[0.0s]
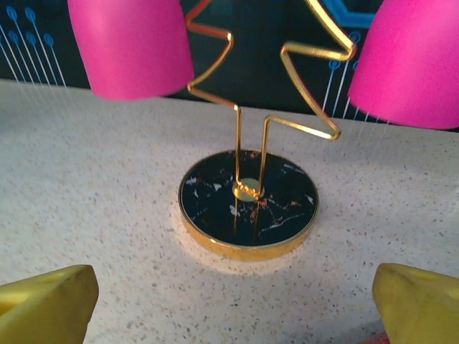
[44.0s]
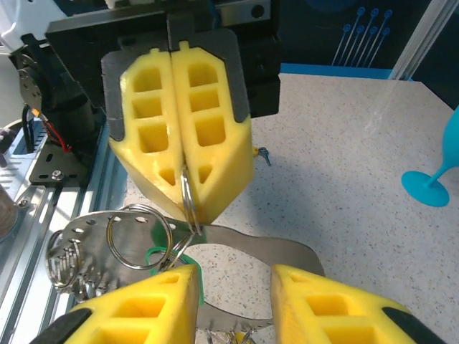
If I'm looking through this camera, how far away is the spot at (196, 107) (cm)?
10.4
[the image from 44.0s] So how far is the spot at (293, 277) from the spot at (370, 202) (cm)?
38.3
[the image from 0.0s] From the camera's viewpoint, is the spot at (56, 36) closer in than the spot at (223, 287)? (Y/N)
N.
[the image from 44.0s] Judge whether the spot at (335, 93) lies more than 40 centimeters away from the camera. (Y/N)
Y.
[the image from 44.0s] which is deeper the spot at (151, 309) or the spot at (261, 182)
spot at (261, 182)
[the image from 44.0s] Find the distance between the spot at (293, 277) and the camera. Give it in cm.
8.1
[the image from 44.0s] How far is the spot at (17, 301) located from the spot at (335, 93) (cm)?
64.7
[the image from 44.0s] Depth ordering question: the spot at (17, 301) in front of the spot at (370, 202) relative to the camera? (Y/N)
Y.
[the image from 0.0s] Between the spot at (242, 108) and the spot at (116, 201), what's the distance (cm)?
27.2
